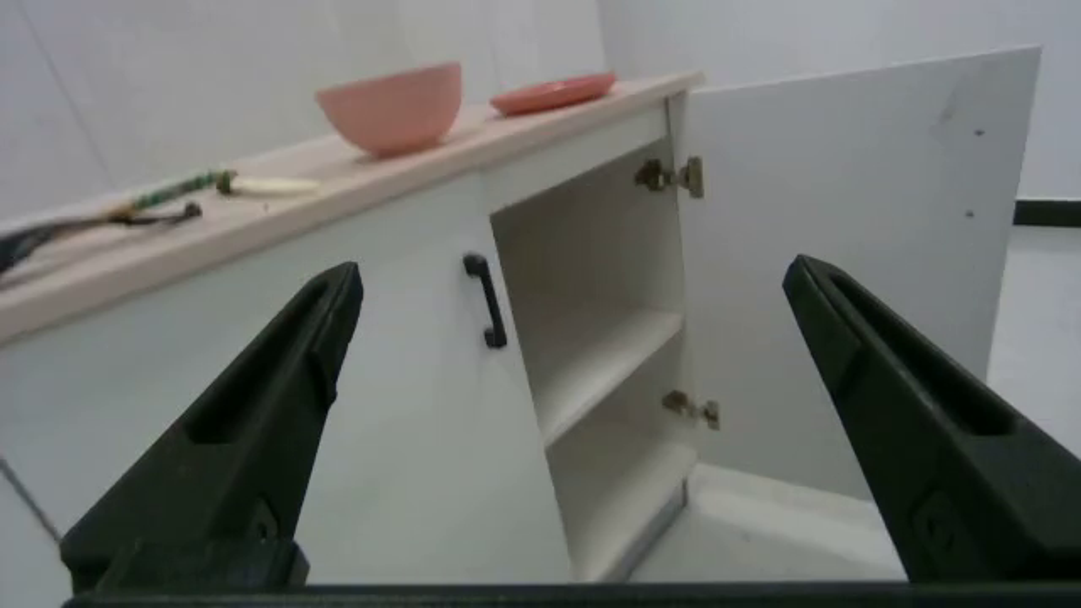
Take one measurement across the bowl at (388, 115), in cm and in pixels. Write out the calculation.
Real size ≈ 12.8 cm
Opposite edges: (334, 127), (460, 100)
Size in the image = sqrt((460 - 334)^2 + (127 - 100)^2) = 129 px
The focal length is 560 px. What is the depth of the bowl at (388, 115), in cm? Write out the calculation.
Distance from the camera = focal length * real size / size in the image = 560 * 12.8 / 129 = 55.6 cm
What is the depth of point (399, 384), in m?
0.52
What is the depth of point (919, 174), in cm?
66.2
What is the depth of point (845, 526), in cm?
98.2
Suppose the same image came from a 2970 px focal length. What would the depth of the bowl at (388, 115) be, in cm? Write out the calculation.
Distance from the camera = focal length * real size / size in the image = 2970 * 12.8 / 129 = 294.7 cm
